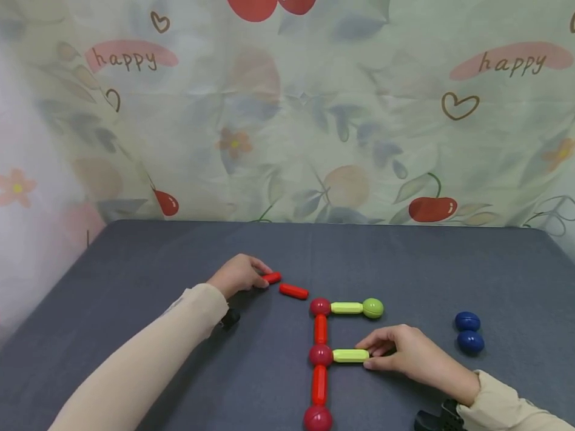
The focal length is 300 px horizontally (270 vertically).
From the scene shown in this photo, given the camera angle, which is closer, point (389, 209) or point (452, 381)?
point (452, 381)

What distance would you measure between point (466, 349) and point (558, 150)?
0.436 meters

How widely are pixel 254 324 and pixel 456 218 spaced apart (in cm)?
50.7

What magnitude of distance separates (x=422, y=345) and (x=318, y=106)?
446 mm

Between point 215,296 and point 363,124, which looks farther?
point 363,124

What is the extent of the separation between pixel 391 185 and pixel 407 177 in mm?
35

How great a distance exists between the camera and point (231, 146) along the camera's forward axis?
0.615 meters

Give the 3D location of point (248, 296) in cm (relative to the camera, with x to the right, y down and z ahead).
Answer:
(-6.9, 16.0, 54.2)

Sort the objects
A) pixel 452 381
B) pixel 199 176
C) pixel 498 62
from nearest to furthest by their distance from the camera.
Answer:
1. pixel 452 381
2. pixel 498 62
3. pixel 199 176

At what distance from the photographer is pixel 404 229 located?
26.96 inches

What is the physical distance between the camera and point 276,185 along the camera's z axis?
0.678 m

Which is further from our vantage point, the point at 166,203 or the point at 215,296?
the point at 166,203

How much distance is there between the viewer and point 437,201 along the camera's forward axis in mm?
643

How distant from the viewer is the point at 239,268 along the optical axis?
0.471 meters

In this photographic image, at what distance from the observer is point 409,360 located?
0.373 meters

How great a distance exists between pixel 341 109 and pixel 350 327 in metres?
0.419

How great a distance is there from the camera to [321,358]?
427 millimetres

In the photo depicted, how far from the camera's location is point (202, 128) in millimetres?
582

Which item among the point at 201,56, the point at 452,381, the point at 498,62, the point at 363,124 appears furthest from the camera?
the point at 363,124

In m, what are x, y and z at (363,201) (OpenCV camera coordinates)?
(0.170, -0.035, 0.671)

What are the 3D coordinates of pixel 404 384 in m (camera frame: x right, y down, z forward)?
(0.163, 0.262, 0.417)

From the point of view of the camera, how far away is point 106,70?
0.517 metres

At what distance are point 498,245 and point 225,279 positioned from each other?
581 mm
